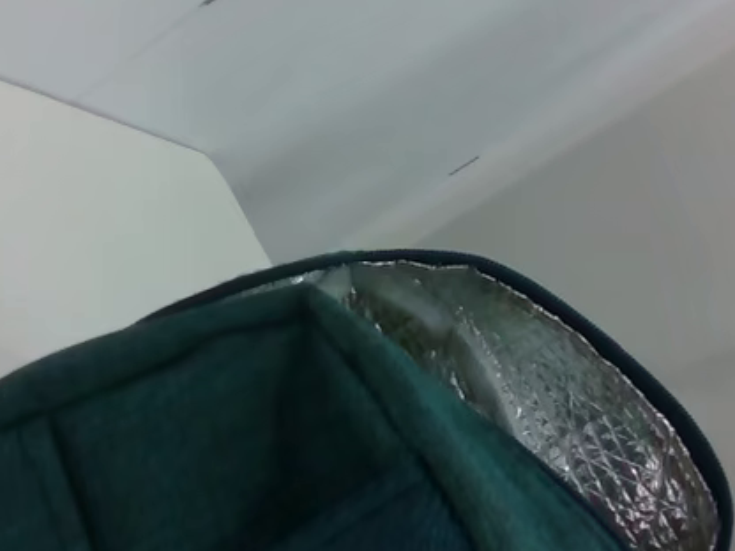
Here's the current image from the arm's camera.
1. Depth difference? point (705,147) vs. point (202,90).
Roughly 74 centimeters
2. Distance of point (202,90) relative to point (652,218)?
Roughly 91 centimeters
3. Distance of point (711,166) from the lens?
Roughly 145 centimeters
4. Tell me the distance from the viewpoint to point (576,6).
Roughly 92 centimeters
